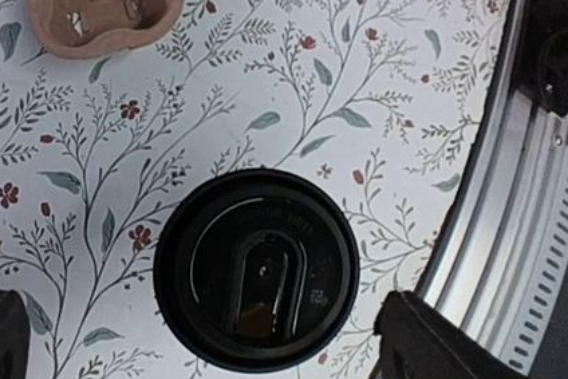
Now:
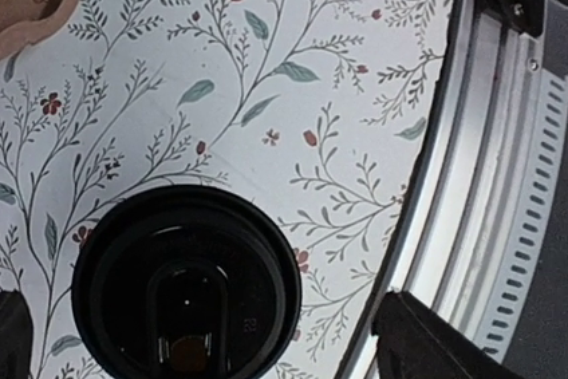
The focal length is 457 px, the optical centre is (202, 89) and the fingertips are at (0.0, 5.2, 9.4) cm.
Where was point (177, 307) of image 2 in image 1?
[254, 275]
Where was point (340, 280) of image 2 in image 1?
[370, 311]
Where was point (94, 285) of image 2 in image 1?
[181, 252]
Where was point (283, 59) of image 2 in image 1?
[342, 105]
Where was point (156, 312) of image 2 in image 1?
[238, 272]
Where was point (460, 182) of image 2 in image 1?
[484, 239]
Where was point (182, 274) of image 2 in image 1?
[267, 242]
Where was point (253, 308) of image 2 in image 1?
[321, 281]
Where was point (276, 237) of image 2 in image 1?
[344, 226]
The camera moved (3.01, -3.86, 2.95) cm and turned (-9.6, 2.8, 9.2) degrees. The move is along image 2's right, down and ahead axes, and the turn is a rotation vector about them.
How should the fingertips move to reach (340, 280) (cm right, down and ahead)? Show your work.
Same point in image 1: (370, 311)
Lens distortion: too large to triangulate
Depth by eye ≈ 26.7 cm
Right of the camera ≈ 8.9 cm
Down from the camera ≈ 12.2 cm
From the fingertips = (right, down, depth) − fingertips = (8.9, 12.2, 26.7) − (0.0, 5.2, 9.4) = (8.9, 7.0, 17.3) cm
Between the fingers? no
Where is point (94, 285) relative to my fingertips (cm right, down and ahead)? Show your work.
Same point in image 1: (181, 252)
Lens distortion: too large to triangulate
Depth by eye ≈ 15.0 cm
Right of the camera ≈ -3.8 cm
Down from the camera ≈ 7.0 cm
From the fingertips = (right, down, depth) − fingertips = (-3.8, 7.0, 15.0) − (0.0, 5.2, 9.4) = (-3.8, 1.8, 5.6) cm
Between the fingers? no
